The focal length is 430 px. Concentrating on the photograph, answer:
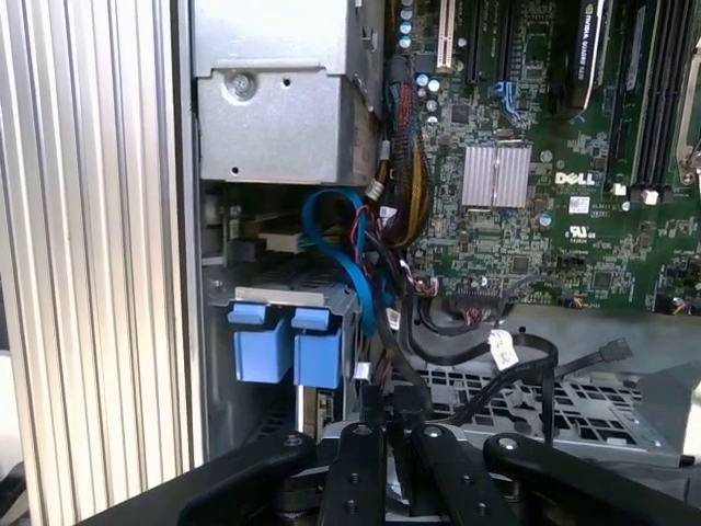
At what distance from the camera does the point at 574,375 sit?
0.332m

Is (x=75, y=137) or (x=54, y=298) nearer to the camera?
(x=75, y=137)

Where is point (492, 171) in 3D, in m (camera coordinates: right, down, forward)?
(0.098, -0.067, 0.299)

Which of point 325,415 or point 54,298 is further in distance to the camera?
point 54,298

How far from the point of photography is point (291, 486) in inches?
4.02

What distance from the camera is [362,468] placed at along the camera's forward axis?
0.093 m

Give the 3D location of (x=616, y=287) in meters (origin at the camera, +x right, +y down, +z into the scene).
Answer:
(0.191, 0.014, 0.310)

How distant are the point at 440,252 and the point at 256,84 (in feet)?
0.620

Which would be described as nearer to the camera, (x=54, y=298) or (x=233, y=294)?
(x=233, y=294)

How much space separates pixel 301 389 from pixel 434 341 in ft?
0.523

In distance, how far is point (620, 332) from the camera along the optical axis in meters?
0.323

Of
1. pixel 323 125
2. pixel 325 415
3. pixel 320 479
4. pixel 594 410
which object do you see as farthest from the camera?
pixel 594 410

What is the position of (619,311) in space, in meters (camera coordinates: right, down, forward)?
(0.200, 0.032, 0.320)

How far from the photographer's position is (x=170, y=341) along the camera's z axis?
39.7 cm

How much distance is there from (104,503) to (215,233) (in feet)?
1.284

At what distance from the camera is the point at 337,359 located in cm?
20.8

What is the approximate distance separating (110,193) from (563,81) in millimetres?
361

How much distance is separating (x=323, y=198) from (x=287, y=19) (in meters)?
0.114

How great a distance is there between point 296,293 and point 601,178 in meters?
0.231

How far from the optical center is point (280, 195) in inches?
10.24

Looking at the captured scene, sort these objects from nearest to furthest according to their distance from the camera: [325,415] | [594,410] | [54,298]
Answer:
[325,415] < [594,410] < [54,298]

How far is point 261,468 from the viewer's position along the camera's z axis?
0.317 ft

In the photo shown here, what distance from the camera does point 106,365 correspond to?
16.24 inches
